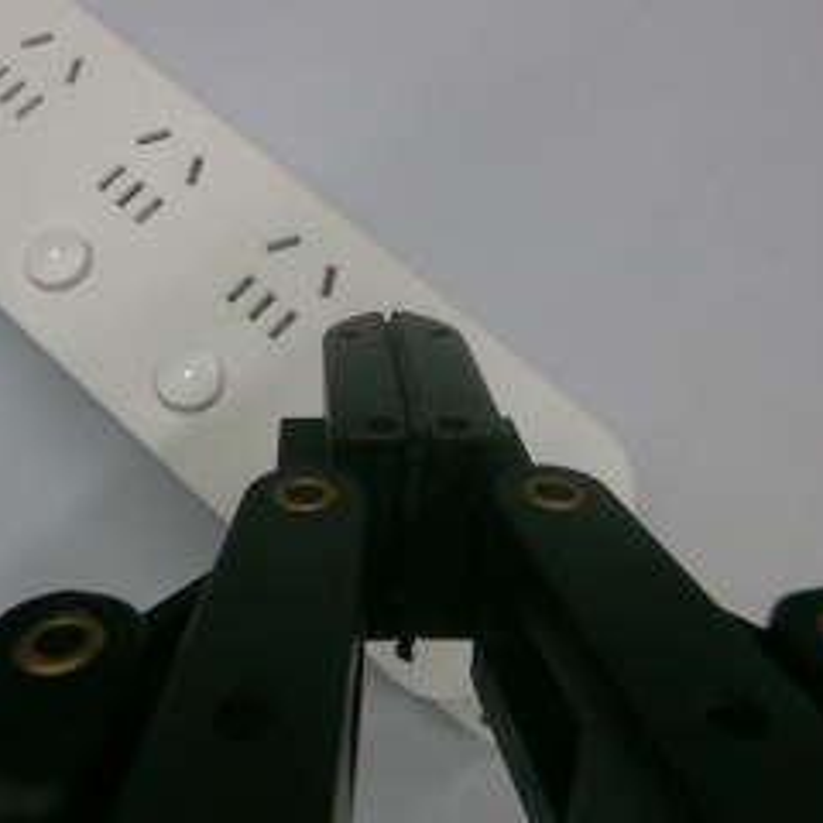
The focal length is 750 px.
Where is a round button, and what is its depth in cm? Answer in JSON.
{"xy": [193, 368], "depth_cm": 16.1}
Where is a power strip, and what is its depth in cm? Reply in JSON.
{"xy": [173, 265], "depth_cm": 16.9}
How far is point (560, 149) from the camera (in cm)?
21.0
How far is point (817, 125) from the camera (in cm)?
21.1
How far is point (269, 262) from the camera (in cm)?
16.8
